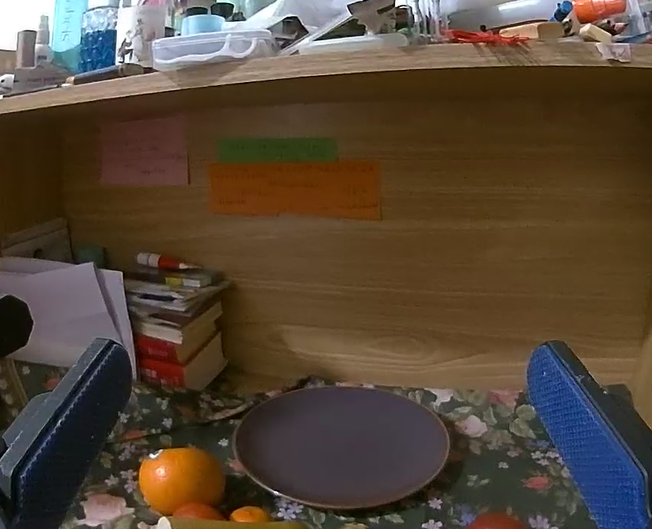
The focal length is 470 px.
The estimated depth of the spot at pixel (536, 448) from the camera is 0.40 meters.
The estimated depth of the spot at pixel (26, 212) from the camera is 0.55 meters.
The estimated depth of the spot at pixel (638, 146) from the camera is 0.40 meters.
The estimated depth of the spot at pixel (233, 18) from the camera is 0.38 meters.
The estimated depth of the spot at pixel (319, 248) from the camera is 0.53 meters.
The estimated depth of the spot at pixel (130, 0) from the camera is 0.33 meters.
